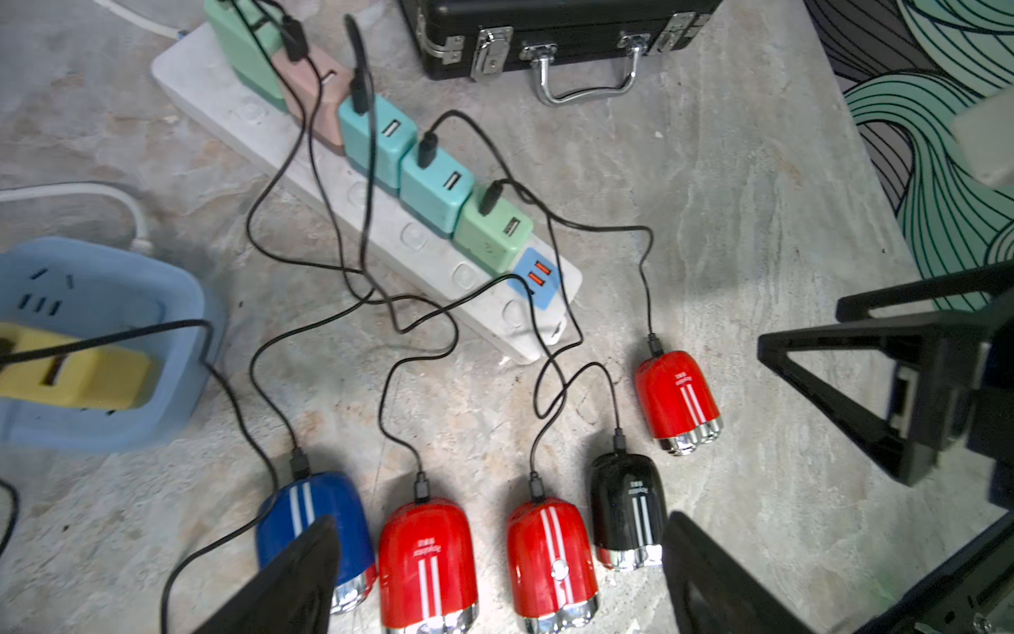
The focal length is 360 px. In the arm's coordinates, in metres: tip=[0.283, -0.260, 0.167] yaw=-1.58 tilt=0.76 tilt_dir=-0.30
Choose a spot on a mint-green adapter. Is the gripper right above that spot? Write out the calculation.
Mint-green adapter: at (495, 231)
Where the gripper would land: (440, 460)
Error right in the picture: about 0.020 m
Error up in the picture: about 0.125 m
Picture right, in the arm's axes = (cos(yaw), sin(yaw)) = (cos(-1.58), sin(-1.58)) = (-0.009, -1.000)
Picture up, in the arm's axes = (-sin(yaw), cos(yaw)) = (1.000, -0.009)
Move = error right * picture right + error up * picture up = 0.020 * (-0.009, -1.000) + 0.125 * (1.000, -0.009) = (0.125, -0.021) m
Goal = tip + move = (0.283, -0.260) + (0.125, -0.021) = (0.408, -0.281) m
Distance to move = sqrt(0.125^2 + (-0.021)^2) = 0.127 m
Lined up (within 0.02 m)? 0.127 >= 0.02, so no
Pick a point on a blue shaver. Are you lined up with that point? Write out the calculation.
Blue shaver: at (328, 495)
Where the gripper would land: (440, 460)
Error right in the picture: about -0.065 m
Error up in the picture: about -0.014 m
Picture right, in the arm's axes = (cos(yaw), sin(yaw)) = (cos(-1.58), sin(-1.58)) = (-0.009, -1.000)
Picture up, in the arm's axes = (-sin(yaw), cos(yaw)) = (1.000, -0.009)
Move = error right * picture right + error up * picture up = -0.065 * (-0.009, -1.000) + (-0.014) * (1.000, -0.009) = (-0.013, 0.065) m
Goal = tip + move = (0.283, -0.260) + (-0.013, 0.065) = (0.270, -0.195) m
Distance to move = sqrt((-0.013)^2 + 0.065^2) = 0.066 m
Lined up (within 0.02 m)? 0.066 >= 0.02, so no
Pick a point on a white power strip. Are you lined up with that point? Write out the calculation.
White power strip: at (418, 241)
Where the gripper would land: (440, 460)
Error right in the picture: about -0.023 m
Error up in the picture: about 0.134 m
Picture right, in the arm's axes = (cos(yaw), sin(yaw)) = (cos(-1.58), sin(-1.58)) = (-0.009, -1.000)
Picture up, in the arm's axes = (-sin(yaw), cos(yaw)) = (1.000, -0.009)
Move = error right * picture right + error up * picture up = -0.023 * (-0.009, -1.000) + 0.134 * (1.000, -0.009) = (0.134, 0.022) m
Goal = tip + move = (0.283, -0.260) + (0.134, 0.022) = (0.417, -0.238) m
Distance to move = sqrt(0.134^2 + 0.022^2) = 0.136 m
Lined up (within 0.02 m)? 0.136 >= 0.02, so no
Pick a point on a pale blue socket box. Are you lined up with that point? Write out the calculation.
Pale blue socket box: at (165, 405)
Where the gripper would land: (440, 460)
Error right in the picture: about -0.147 m
Error up in the picture: about 0.033 m
Picture right, in the arm's axes = (cos(yaw), sin(yaw)) = (cos(-1.58), sin(-1.58)) = (-0.009, -1.000)
Picture up, in the arm's axes = (-sin(yaw), cos(yaw)) = (1.000, -0.009)
Move = error right * picture right + error up * picture up = -0.147 * (-0.009, -1.000) + 0.033 * (1.000, -0.009) = (0.034, 0.147) m
Goal = tip + move = (0.283, -0.260) + (0.034, 0.147) = (0.317, -0.113) m
Distance to move = sqrt(0.034^2 + 0.147^2) = 0.151 m
Lined up (within 0.02 m)? 0.151 >= 0.02, so no
